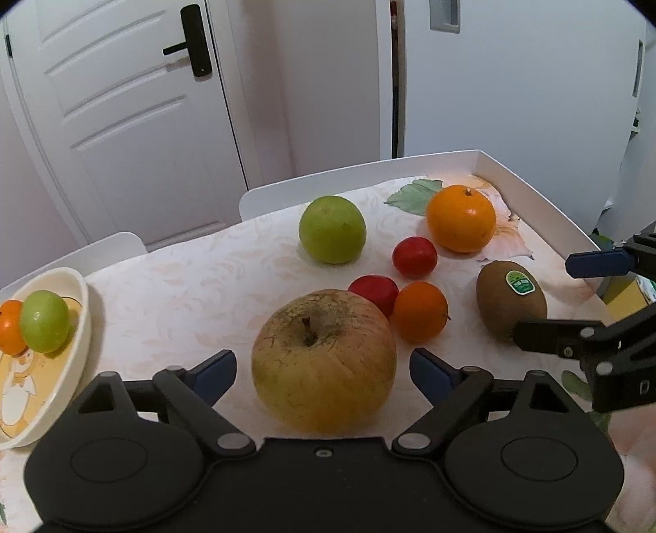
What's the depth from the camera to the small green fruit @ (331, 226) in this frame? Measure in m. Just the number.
0.22

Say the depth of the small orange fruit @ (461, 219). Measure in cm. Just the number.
21

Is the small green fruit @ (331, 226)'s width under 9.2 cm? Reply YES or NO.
YES.

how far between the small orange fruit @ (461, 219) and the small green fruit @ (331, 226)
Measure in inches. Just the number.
4

